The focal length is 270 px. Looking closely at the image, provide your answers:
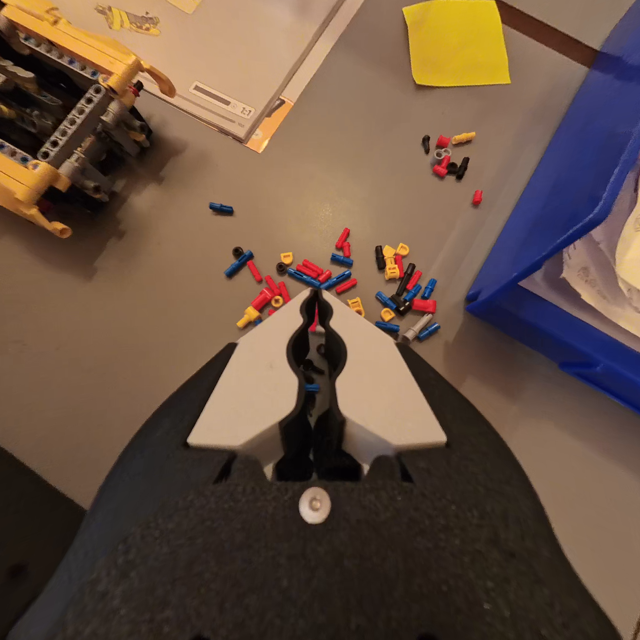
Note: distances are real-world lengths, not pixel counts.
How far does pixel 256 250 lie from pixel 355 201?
80 millimetres

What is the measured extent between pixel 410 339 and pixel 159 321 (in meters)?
0.17

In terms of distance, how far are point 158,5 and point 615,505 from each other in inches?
18.92

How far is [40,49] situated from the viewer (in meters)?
0.16

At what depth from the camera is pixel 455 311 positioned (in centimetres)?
18.4

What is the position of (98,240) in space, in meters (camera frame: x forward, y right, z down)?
(0.187, -0.154, -0.056)

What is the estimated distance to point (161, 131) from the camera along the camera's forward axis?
20.1 cm

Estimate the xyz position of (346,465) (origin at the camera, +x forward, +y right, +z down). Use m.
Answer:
(0.166, 0.016, 0.090)

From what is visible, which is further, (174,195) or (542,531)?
(174,195)

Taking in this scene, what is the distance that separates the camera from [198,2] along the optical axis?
0.21m

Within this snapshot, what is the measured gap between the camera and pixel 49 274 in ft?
0.60

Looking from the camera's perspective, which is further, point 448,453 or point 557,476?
point 557,476

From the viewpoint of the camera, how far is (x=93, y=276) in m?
0.18

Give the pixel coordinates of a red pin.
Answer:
(314, 320)

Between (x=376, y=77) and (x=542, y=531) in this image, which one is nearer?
(x=542, y=531)

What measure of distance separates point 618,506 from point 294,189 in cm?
29.4

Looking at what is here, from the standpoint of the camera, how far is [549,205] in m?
0.13

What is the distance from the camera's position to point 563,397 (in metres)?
0.18
